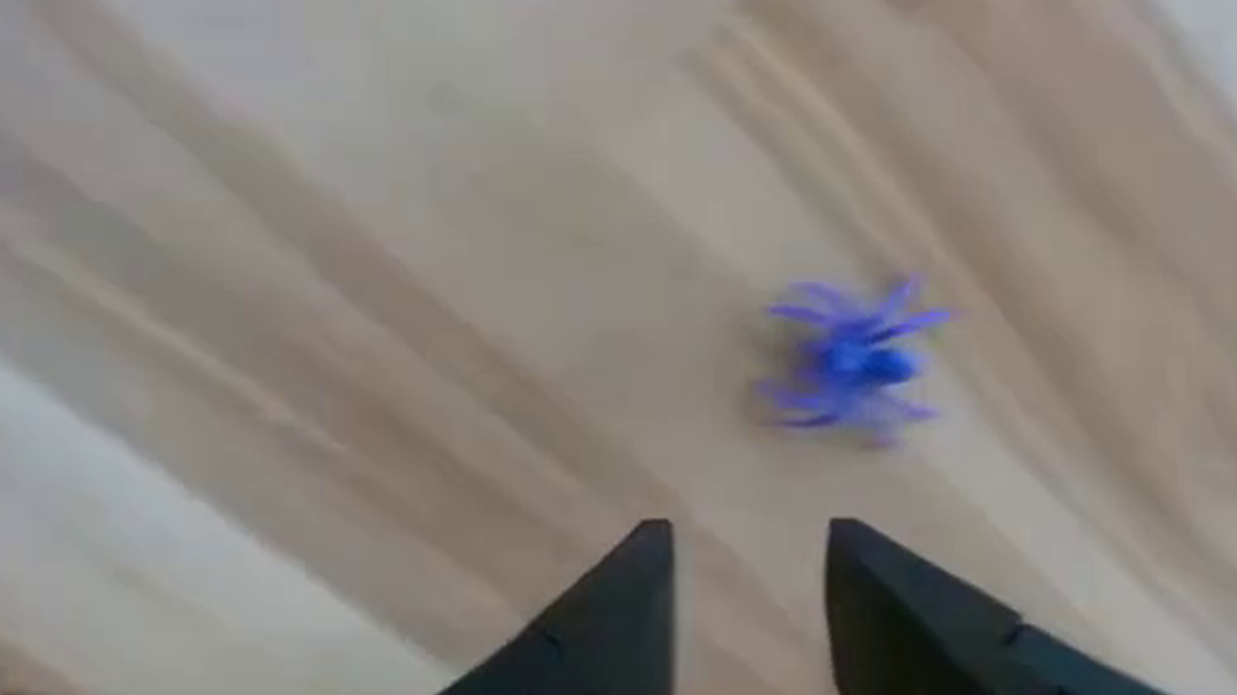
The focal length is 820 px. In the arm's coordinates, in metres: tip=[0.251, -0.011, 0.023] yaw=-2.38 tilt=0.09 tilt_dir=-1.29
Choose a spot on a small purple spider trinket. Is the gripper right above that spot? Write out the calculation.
Small purple spider trinket: pixel (850, 363)
Spot straight below the gripper: (733, 461)
Error right in the picture ≈ 0.020 m
Error up in the picture ≈ 0.017 m
Picture right, in the arm's axes = (cos(yaw), sin(yaw)) = (cos(-2.38), sin(-2.38)) = (-0.724, -0.690)
Picture up, in the arm's axes = (-sin(yaw), cos(yaw)) = (0.690, -0.724)
Move = error right · picture right + error up · picture up = 0.020 · (-0.724, -0.690) + 0.017 · (0.690, -0.724) = (-0.003, -0.026) m
Goal = tip + move = (0.251, -0.011) + (-0.003, -0.026) = (0.248, -0.037) m
Distance to move = √((-0.003)² + (-0.026)²) = 0.026 m
Lined up (within 0.02 m)? 0.026 ≥ 0.02, so no
